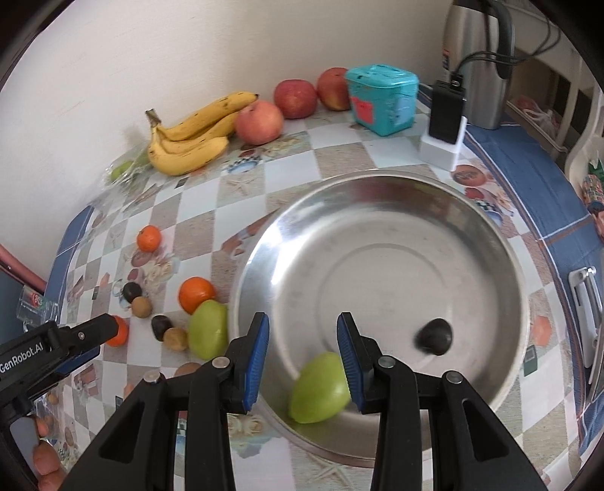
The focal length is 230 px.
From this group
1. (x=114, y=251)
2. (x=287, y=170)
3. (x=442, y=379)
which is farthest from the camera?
(x=114, y=251)

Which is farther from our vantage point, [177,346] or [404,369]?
[177,346]

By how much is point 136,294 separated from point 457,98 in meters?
0.41

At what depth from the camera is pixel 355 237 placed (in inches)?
7.97

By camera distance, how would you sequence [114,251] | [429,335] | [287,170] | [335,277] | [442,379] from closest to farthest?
[442,379], [429,335], [335,277], [287,170], [114,251]

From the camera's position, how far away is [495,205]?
0.592ft

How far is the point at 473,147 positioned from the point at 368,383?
13.00 inches

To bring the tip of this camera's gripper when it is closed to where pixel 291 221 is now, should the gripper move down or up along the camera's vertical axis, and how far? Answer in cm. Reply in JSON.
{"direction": "up", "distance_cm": 7.0}

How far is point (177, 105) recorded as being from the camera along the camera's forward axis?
338 millimetres

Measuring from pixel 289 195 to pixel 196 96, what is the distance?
32.1 centimetres

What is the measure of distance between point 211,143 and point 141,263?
203 millimetres

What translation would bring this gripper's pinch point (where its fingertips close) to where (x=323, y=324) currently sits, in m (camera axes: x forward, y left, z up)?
(0.046, -0.016, -0.014)

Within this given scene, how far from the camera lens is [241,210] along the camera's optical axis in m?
0.25

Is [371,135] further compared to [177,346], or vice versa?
[371,135]

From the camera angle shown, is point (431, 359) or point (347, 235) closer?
point (431, 359)

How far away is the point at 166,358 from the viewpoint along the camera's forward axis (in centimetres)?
19.1

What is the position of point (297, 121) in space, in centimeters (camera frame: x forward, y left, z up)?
(32.9, 0.6, 22.4)

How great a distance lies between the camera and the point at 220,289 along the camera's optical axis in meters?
0.21

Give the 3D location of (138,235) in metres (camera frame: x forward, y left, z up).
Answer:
(0.247, 0.212, 0.032)

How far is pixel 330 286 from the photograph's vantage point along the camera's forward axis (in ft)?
0.62

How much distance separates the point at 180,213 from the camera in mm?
281

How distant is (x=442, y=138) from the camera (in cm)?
19.8

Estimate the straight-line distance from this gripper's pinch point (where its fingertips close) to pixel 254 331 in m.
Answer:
0.04

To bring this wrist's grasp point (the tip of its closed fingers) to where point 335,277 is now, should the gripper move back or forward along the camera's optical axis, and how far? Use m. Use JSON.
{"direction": "forward", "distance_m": 0.062}

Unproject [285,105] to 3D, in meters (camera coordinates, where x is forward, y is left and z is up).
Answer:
(0.302, 0.023, 0.240)

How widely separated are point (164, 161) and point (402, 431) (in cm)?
42.7

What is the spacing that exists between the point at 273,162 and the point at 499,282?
28.2 cm
